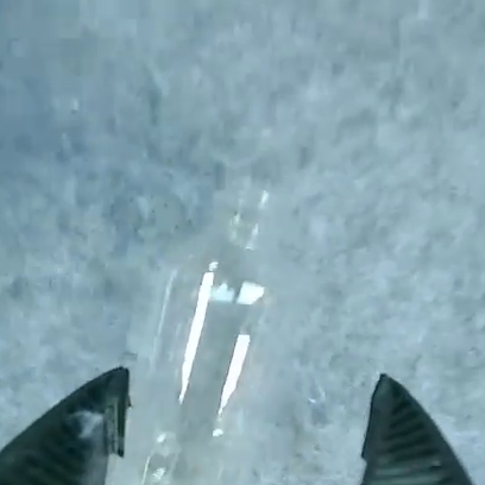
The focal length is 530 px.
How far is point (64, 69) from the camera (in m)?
0.147
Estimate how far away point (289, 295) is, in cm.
17.1
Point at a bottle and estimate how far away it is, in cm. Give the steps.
Location: (196, 383)
Endpoints: (132, 370), (261, 379)
Apparent span = √((261 − 132)² + (379 − 370)²) = 129 px
Real span ≈ 4.3 cm
Distance = focal length × real span / apparent span = 530 × 4.3 / 129 = 17.7 cm
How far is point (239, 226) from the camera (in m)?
0.163
